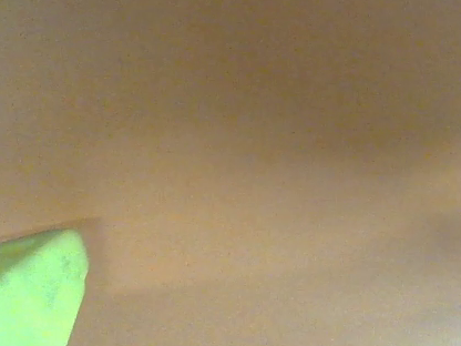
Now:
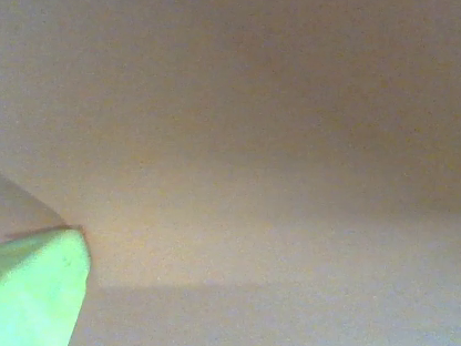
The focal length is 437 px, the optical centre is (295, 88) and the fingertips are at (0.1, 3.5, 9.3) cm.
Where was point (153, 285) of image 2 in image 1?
[147, 284]
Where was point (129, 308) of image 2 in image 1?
[124, 307]
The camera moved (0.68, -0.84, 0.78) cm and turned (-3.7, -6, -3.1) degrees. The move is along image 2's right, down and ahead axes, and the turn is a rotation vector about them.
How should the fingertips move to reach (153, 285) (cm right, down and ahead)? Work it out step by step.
Same point in image 1: (147, 284)
Lens distortion: small
Corrected for the turn = (147, 284) rotated by (3.7, 6, 3.1) degrees = (190, 239)
Shift in y = 239 − 285 = -46 px
Pixels from centre = 239 − 88 = 151 px
Depth = (focal length × move down − pixels from centre × move ahead) / shift = (437 × (-0.84) − 151 × 0.78) / (-46) = (-367.08 − 117.78) / (-46) = -484.86 / (-46) = 10.5 cm
Right of the camera = (x − centre x) × depth / focal length = (153 − 295) × 10.5 / 437 = -3.4 cm
Down from the camera = (y − centre y) × depth / focal length = (285 − 88) × 10.5 / 437 = 4.7 cm
From the fingertips = (right, down, depth) − fingertips = (-3.4, 4.7, 10.5) − (0.1, 3.5, 9.3) = (-3.5, 1.2, 1.2) cm
Between the fingers? maybe
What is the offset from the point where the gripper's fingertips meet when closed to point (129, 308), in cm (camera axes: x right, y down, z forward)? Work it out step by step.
Same point in image 1: (124, 307)
Lens distortion: small
Corrected for the turn = (124, 307) rotated by (3.7, 6, 3.1) degrees = (169, 258)
Shift in y = 258 − 308 = -50 px
Pixels from centre = 258 − 88 = 170 px
Depth = (focal length × move down − pixels from centre × move ahead) / shift = (437 × (-0.84) − 170 × 0.78) / (-50) = (-367.08 − 132.6) / (-50) = -499.68 / (-50) = 10.0 cm
Right of the camera = (x − centre x) × depth / focal length = (129 − 295) × 10.0 / 437 = -3.8 cm
Down from the camera = (y − centre y) × depth / focal length = (308 − 88) × 10.0 / 437 = 5.0 cm
From the fingertips = (right, down, depth) − fingertips = (-3.8, 5.0, 10.0) − (0.1, 3.5, 9.3) = (-3.9, 1.5, 0.7) cm
Between the fingers? maybe
